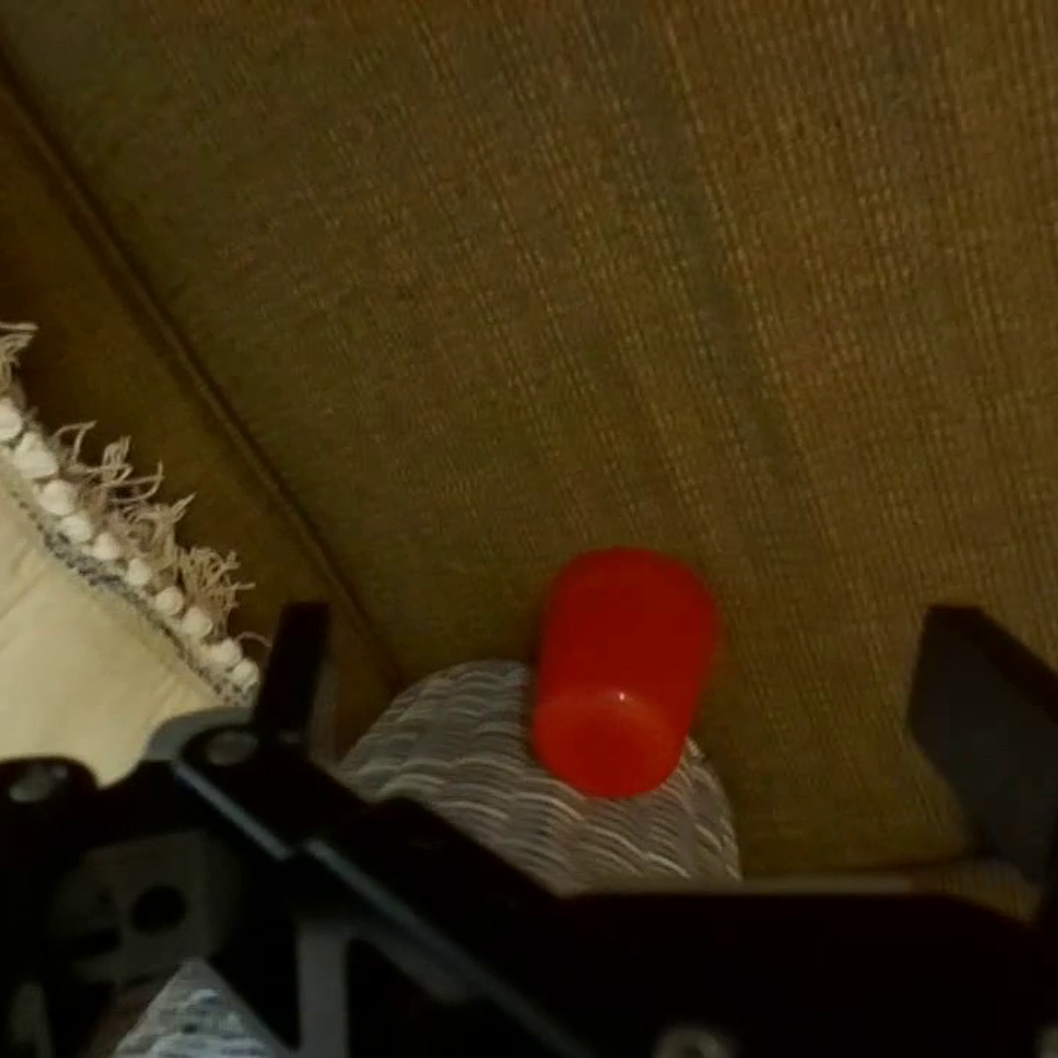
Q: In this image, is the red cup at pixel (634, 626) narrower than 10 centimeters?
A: yep
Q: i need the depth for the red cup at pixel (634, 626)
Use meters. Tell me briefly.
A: The camera is separated from the red cup at pixel (634, 626) by 0.430 meters.
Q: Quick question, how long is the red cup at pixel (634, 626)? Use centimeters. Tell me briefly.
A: Measured end to end, the red cup at pixel (634, 626) is approximately 10.3 centimeters.
